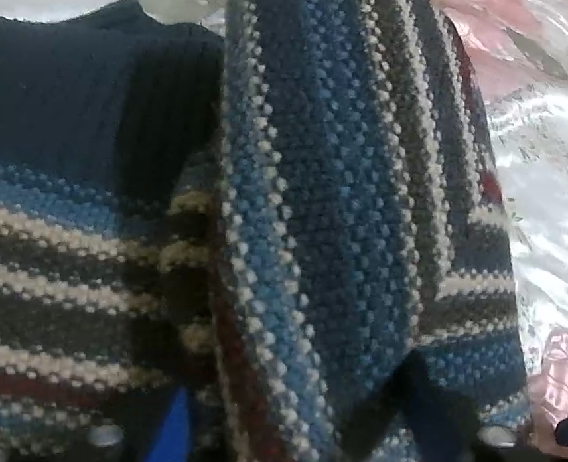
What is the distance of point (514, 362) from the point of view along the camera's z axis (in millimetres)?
131

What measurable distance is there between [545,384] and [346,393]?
19.2 centimetres

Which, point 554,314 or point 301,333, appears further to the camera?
point 554,314

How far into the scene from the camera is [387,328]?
0.10 metres

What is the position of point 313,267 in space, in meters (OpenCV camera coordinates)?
(0.007, 0.009, 0.099)

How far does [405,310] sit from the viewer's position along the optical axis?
103mm

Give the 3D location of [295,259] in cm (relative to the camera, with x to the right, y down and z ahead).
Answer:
(0.3, 0.7, 9.9)

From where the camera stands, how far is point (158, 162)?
14.2cm

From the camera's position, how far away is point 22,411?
0.303ft

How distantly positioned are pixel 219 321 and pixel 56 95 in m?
0.11

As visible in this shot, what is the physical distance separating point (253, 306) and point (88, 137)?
0.299ft

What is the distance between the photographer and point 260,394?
93mm

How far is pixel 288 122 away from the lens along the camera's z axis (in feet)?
0.34

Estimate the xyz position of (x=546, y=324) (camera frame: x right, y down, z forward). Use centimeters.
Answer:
(17.5, 6.0, 22.6)

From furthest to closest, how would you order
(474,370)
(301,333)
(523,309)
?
(523,309), (474,370), (301,333)

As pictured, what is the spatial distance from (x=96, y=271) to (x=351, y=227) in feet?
0.25

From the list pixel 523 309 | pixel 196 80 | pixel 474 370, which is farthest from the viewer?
pixel 523 309

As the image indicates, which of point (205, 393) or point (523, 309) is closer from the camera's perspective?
point (205, 393)

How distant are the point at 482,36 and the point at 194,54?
305 mm

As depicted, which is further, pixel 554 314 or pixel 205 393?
pixel 554 314

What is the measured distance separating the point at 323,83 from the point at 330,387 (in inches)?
3.10

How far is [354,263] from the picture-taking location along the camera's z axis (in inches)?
3.94

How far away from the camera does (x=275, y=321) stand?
9.6cm
